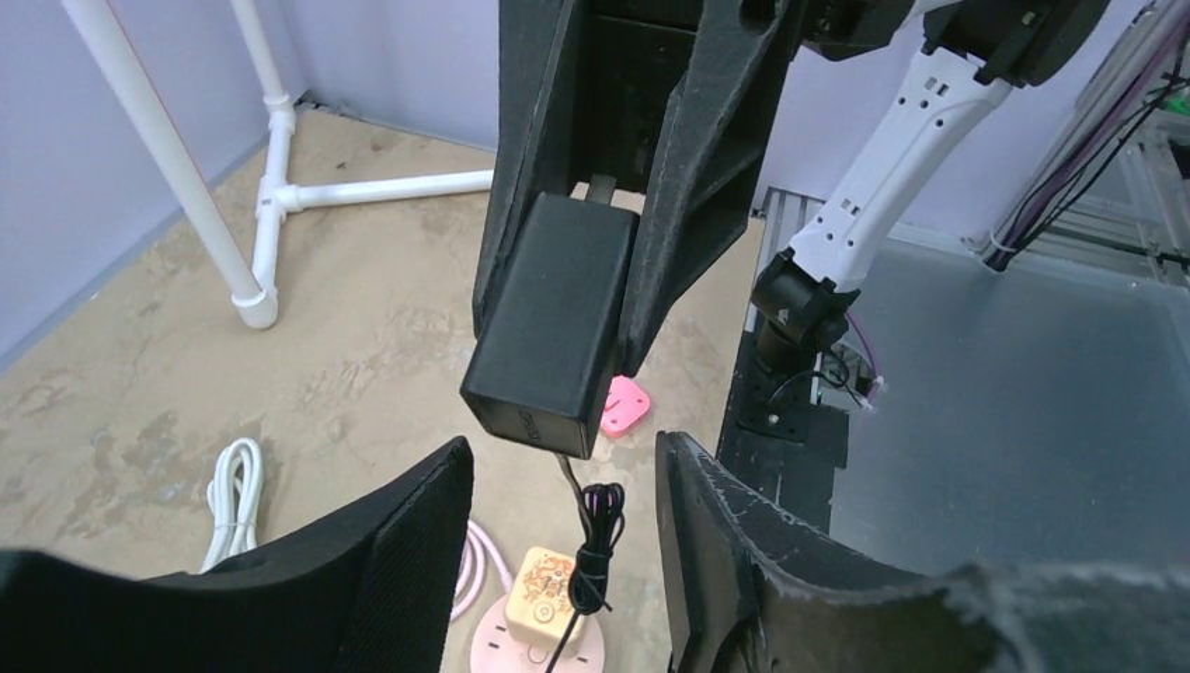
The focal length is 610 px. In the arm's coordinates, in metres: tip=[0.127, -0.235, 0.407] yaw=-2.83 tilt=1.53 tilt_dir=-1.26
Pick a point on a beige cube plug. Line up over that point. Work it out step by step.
Beige cube plug: at (539, 609)
Spot straight below the gripper: (571, 440)
Gap right in the image ≈ -0.021 m
Gap up in the image ≈ 0.045 m, after correcting for the viewing angle (in raw pixels, the point is below the landing spot)
Image right, in the arm's axes = (cos(yaw), sin(yaw)) = (cos(-2.83), sin(-2.83)) = (-0.952, -0.307)
Image up, in the arm's axes = (-sin(yaw), cos(yaw)) = (0.307, -0.952)
Move = gap right · image right + gap up · image up = -0.021 · (-0.952, -0.307) + 0.045 · (0.307, -0.952) = (0.034, -0.036) m
New position = tip + move = (0.127, -0.235) + (0.034, -0.036) = (0.161, -0.271) m
Length of the move = √(0.034² + (-0.036)²) = 0.050 m
Lined up to begin with (within 0.02 m)? 0.050 ≥ 0.02, so no
